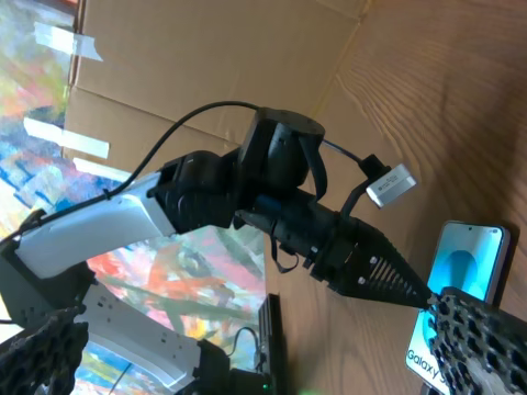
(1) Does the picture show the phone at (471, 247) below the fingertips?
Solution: no
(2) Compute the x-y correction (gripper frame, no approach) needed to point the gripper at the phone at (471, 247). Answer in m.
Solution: right by 0.197 meters, then down by 0.097 meters
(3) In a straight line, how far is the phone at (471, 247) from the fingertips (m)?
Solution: 0.291 meters
